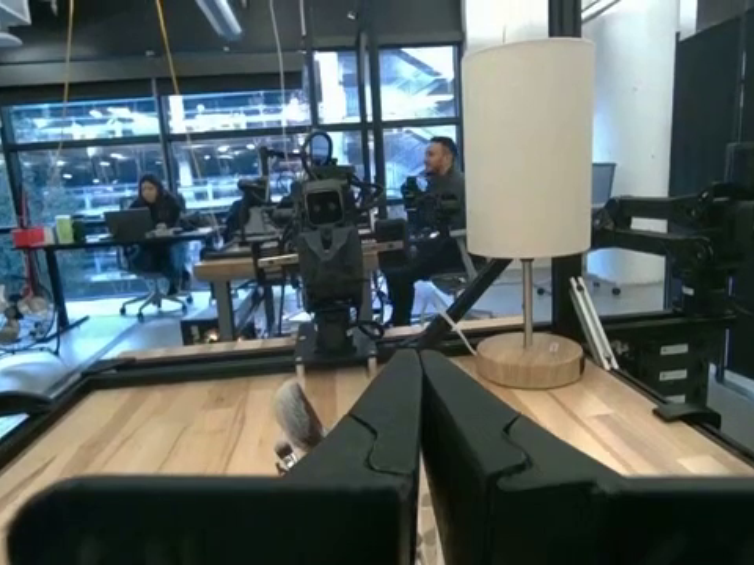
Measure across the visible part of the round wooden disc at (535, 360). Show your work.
Physical span: about 13.5 cm
Endpoints: (476, 360), (580, 360)
Apparent span = 580 - 476 = 104 px
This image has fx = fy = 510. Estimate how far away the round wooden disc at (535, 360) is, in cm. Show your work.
Distance = focal length * physical span / apparent span = 510 * 13.5 / 104 = 66.2 cm
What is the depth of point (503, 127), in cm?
60.0
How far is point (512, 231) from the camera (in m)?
0.623
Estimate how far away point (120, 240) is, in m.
3.926
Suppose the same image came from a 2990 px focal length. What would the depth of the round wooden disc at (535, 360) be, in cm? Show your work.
Distance = focal length * physical span / apparent span = 2990 * 13.5 / 104 = 388.1 cm
